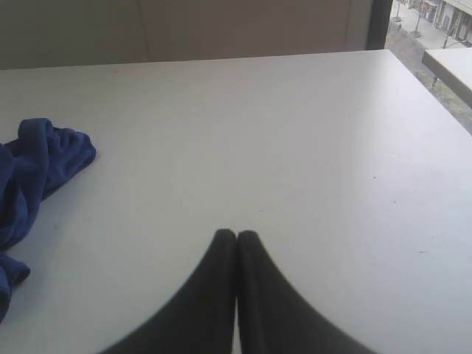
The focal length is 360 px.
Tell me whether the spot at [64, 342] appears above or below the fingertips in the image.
In the image, the spot at [64, 342] is below the fingertips.
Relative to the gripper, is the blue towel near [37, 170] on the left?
yes
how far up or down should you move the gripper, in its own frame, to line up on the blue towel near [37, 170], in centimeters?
You'd move 7.0 cm down.
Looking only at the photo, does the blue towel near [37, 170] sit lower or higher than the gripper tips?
The blue towel near [37, 170] is higher in the photo.
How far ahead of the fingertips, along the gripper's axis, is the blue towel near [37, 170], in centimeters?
Around 25.3 cm to go.
